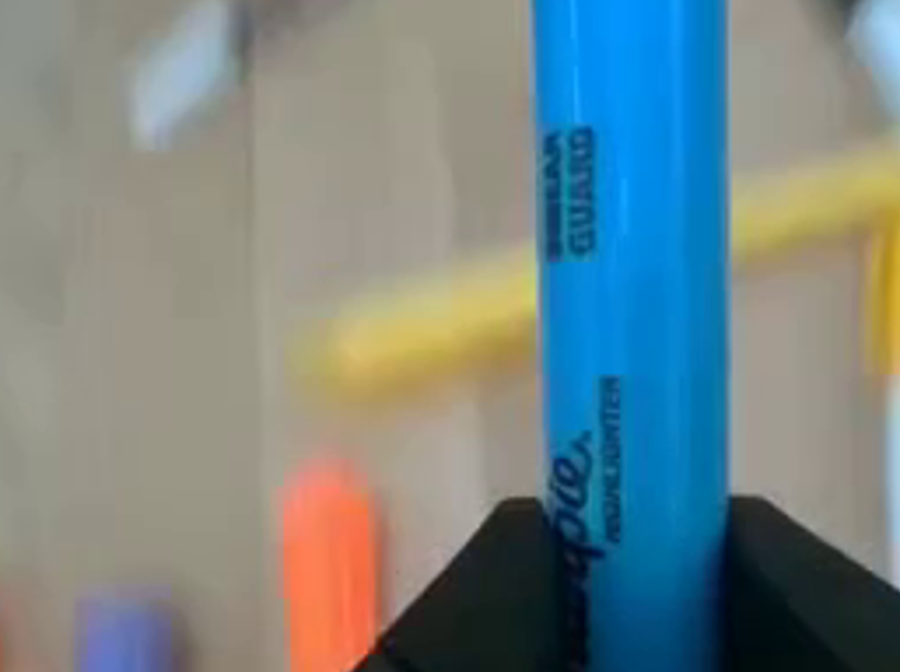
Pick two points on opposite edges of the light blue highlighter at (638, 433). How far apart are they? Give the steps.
Real span: about 1.5 cm
Edges: (549, 434), (728, 433)
Span in the image = sqrt((728 - 549)^2 + (434 - 433)^2) = 179 px
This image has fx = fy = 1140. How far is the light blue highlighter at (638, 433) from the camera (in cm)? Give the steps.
Distance = focal length * real span / span in the image = 1140 * 1.5 / 179 = 9.6 cm
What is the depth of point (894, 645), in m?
0.074
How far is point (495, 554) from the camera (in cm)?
9.3
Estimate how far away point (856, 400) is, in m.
0.219
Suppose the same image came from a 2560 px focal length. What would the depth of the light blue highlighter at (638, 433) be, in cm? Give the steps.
Distance = focal length * real span / span in the image = 2560 * 1.5 / 179 = 21.5 cm
